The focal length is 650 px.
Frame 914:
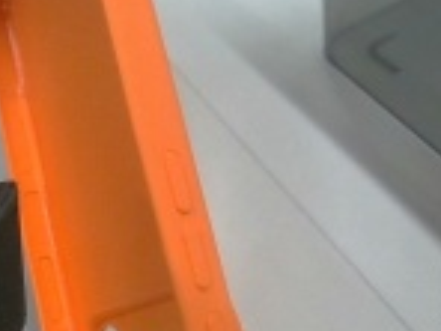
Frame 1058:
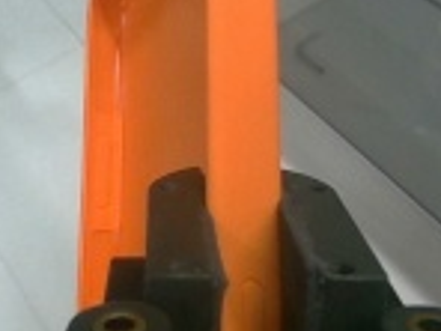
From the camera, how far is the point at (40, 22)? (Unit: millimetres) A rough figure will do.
357
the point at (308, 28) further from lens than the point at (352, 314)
Yes.
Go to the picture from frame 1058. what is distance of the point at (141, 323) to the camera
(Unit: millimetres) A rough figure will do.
69
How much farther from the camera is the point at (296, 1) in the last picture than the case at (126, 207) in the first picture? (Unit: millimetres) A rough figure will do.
110
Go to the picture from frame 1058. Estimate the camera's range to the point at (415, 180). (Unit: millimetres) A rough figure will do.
265
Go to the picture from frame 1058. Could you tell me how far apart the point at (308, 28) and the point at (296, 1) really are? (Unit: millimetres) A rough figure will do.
12
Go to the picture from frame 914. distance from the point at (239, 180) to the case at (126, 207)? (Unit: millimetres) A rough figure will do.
128
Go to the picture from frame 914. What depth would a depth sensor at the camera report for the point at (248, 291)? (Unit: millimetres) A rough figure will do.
242
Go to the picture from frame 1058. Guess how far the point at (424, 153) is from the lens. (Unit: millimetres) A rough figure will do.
248
